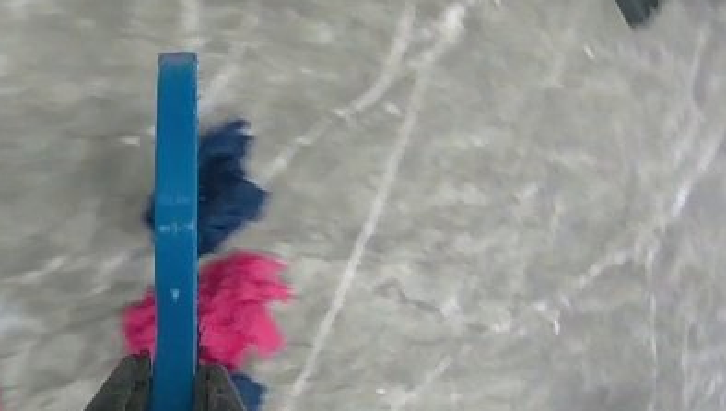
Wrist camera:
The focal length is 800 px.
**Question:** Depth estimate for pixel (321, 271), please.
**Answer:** 36.6 centimetres.

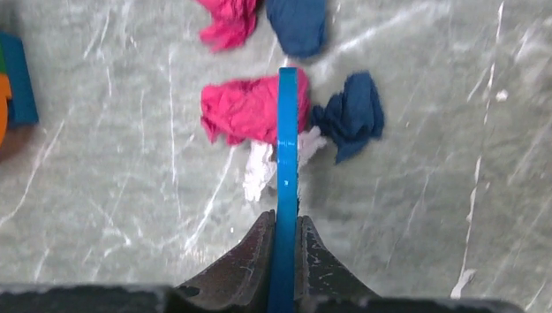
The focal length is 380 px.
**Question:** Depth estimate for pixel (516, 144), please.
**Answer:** 24.6 centimetres.

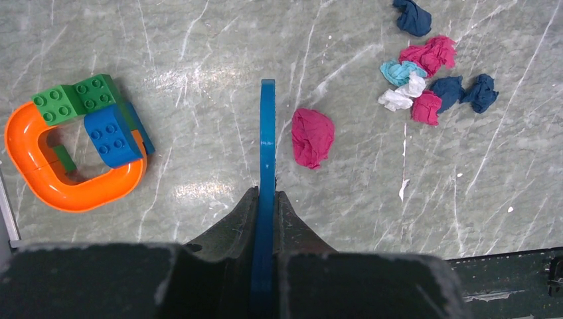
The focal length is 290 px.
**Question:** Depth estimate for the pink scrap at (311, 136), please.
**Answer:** 33.1 centimetres.

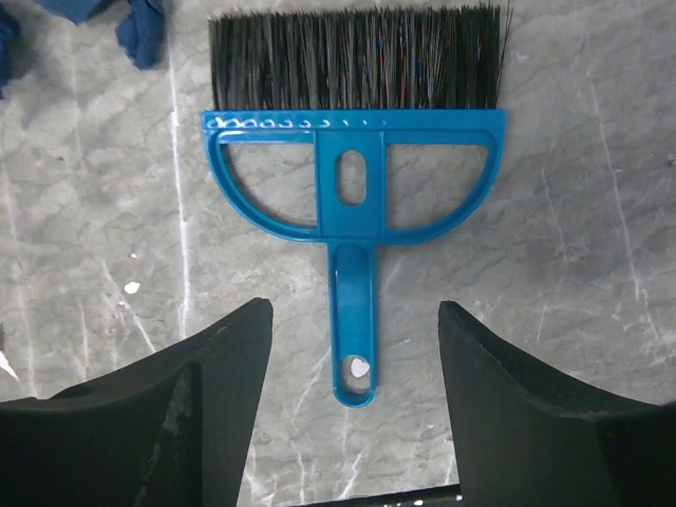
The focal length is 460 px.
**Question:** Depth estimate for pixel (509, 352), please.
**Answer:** 9.6 centimetres.

